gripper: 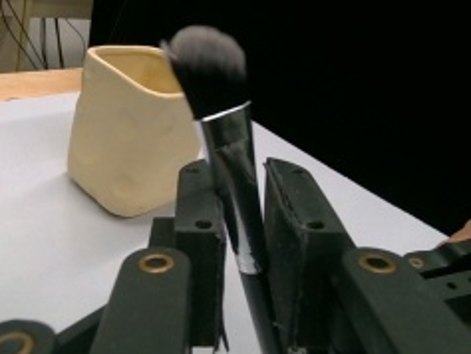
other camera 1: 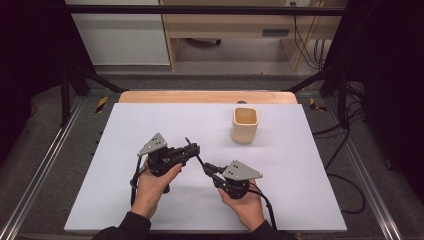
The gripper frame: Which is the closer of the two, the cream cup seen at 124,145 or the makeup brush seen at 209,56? the makeup brush
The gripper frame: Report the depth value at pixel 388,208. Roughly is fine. 51 cm
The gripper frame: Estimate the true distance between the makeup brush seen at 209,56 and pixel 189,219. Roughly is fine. 3 cm
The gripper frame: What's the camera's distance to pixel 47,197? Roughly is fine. 32 cm
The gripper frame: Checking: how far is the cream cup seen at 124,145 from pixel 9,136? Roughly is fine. 14 cm
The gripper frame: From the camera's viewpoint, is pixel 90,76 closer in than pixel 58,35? yes
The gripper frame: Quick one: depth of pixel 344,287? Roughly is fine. 7 cm
